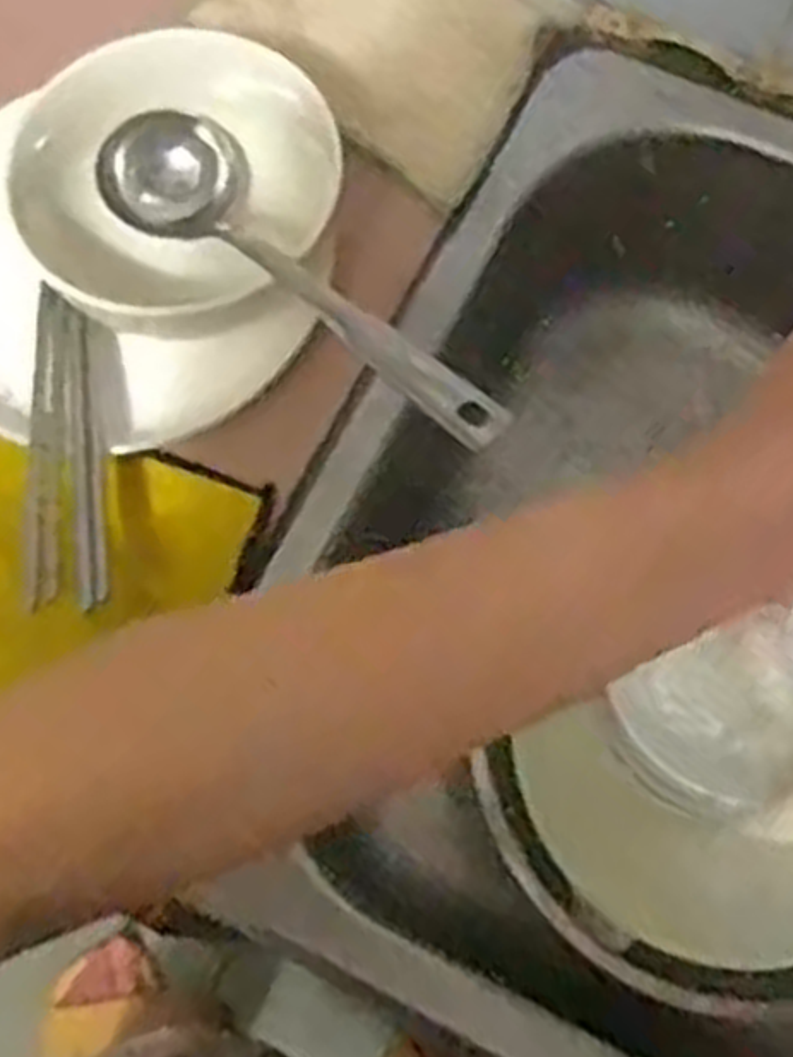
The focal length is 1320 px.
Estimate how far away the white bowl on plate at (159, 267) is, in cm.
55.2
